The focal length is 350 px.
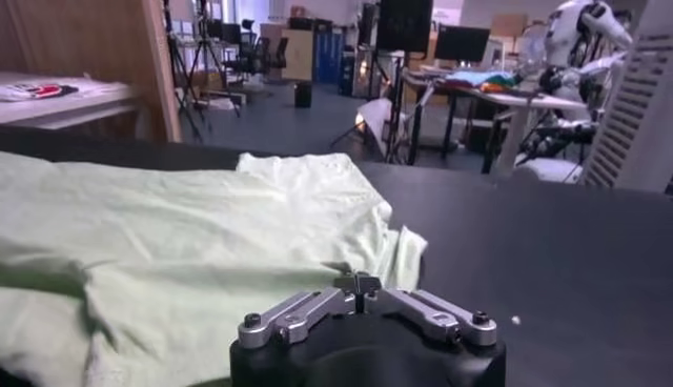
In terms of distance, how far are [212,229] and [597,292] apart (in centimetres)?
33.4

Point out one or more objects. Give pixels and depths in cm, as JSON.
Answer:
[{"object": "shirt", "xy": [190, 237], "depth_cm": 30.6}]

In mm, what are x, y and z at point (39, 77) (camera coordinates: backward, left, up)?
(-1055, 921, 374)

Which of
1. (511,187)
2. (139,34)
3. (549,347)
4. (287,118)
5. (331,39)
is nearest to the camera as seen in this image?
(549,347)

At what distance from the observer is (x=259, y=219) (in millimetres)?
347

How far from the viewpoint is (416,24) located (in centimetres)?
188.3

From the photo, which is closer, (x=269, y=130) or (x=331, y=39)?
(x=269, y=130)

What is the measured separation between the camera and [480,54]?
344.7 cm

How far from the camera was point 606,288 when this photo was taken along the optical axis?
0.29m

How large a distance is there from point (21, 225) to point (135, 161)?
0.20 m

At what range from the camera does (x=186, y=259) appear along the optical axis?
27.3 centimetres

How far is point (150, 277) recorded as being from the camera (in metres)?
0.25

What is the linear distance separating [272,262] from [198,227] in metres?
0.09

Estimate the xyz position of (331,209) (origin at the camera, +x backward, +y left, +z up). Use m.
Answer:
(-0.381, 0.007, -0.012)

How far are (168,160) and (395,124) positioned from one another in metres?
1.93

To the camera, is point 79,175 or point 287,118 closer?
point 79,175

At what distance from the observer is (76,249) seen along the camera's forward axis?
27.0 cm

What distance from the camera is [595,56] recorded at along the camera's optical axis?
218.2 centimetres
